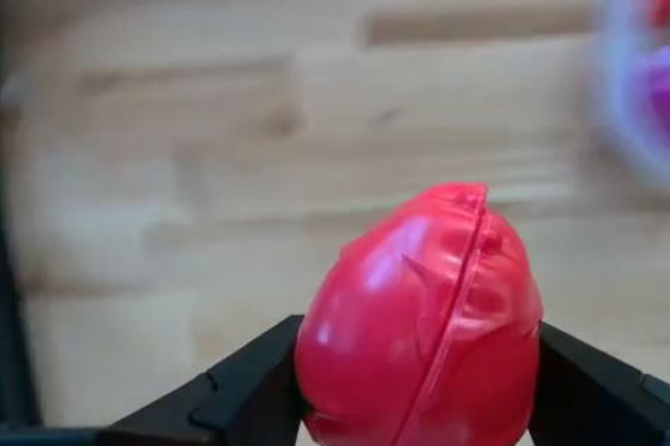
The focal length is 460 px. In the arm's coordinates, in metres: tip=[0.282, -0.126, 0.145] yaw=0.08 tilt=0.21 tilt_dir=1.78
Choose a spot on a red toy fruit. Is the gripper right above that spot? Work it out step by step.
Red toy fruit: pixel (418, 340)
Going straight down, the gripper lands at: (418, 339)
Error right in the image: about -0.002 m
Error up in the image: about 0.010 m
Image right, in the arm's axes = (cos(yaw), sin(yaw)) = (cos(0.08), sin(0.08)) = (0.997, 0.080)
Image up, in the arm's axes = (-sin(yaw), cos(yaw)) = (-0.080, 0.997)
Move = error right * image right + error up * image up = -0.002 * (0.997, 0.080) + 0.010 * (-0.080, 0.997) = (-0.003, 0.010) m
Goal = tip + move = (0.282, -0.126) + (-0.003, 0.010) = (0.279, -0.116) m
Length of the move = sqrt((-0.003)^2 + 0.010^2) = 0.010 m
Lined up (within 0.02 m)? 0.010 < 0.02, so yes
